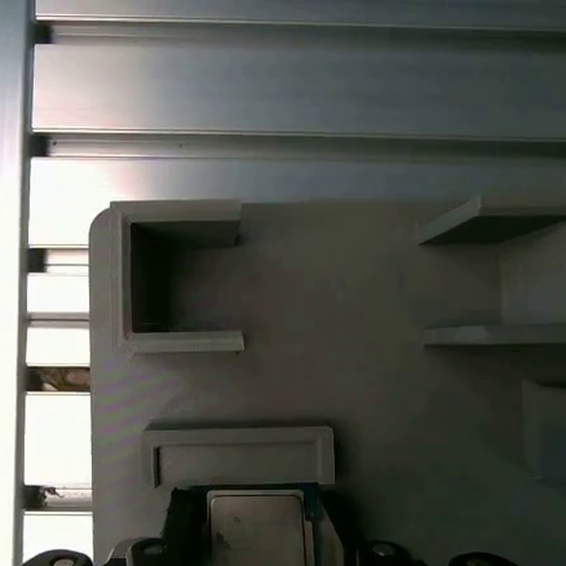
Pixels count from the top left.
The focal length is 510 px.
### Measure the width of the low raised bar from the image. Use centimetres. Digits only.
1.7

### I'd like to know the distance between the cpu @ x=255, y=549 and the slatted table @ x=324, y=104. Use centimetres. Digits only.
14.8

### Between the slatted table and the cpu, which is nearer the lens?
cpu

### dist the low raised bar @ x=238, y=455 to the grey tray @ x=388, y=428, in centimetres? Digits only.
5.1

### From the image, estimate how long the low raised bar really is. Use centimetres. Digits only.
5.9

